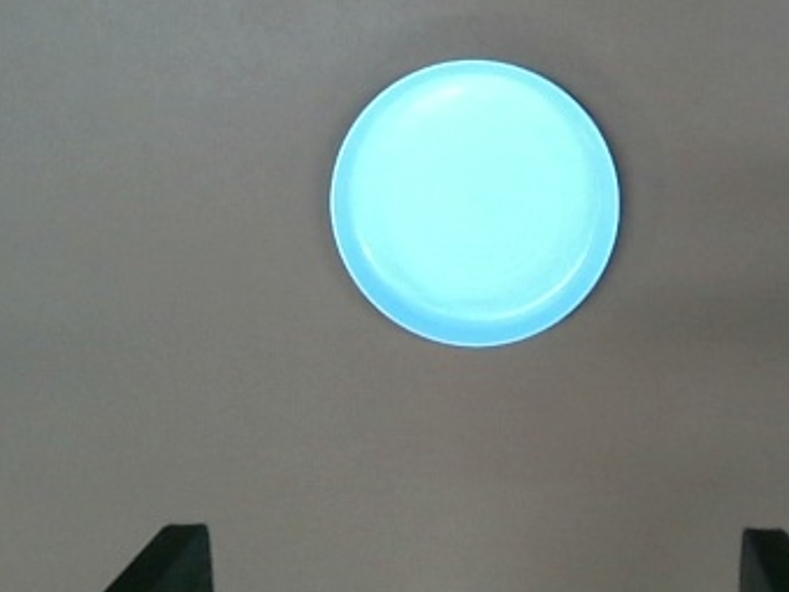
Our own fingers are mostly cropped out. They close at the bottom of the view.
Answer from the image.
> How far forward, along the gripper's axis, is the light blue plate at (474, 177) from the tips of the jaws? [mm] A rough figure will do. Leave out the unit.
432
> what's the side-to-side gap from the fingers to the light blue plate at (474, 177)
[mm] A rough figure will do. Leave out the unit. Use signs: + is right.
-28
> In the wrist image, what vertical offset does the light blue plate at (474, 177) have from the end effector's pointing axis? [mm] A rough figure will do. Leave out the unit. Positive means up.
65
